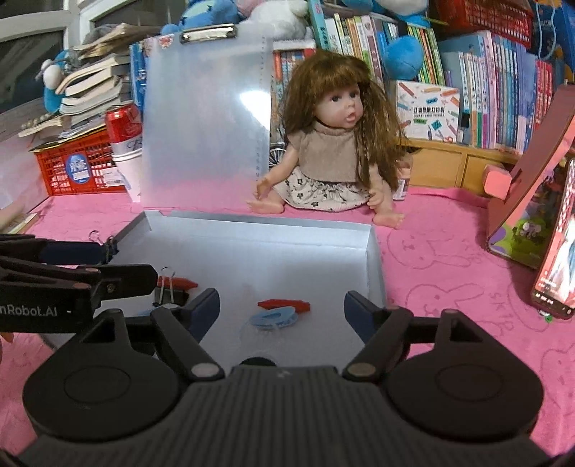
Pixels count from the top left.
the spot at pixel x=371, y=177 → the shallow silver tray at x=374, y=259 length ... 13.2 cm.
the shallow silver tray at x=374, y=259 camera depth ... 25.0 cm.
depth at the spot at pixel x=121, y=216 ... 39.7 cm.
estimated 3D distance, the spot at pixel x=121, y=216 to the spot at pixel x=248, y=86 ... 30.1 cm.
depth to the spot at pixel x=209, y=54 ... 36.4 cm.
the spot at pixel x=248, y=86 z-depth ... 37.7 cm.
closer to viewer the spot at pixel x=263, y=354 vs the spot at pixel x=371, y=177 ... The spot at pixel x=263, y=354.
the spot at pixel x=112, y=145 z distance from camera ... 37.3 cm.
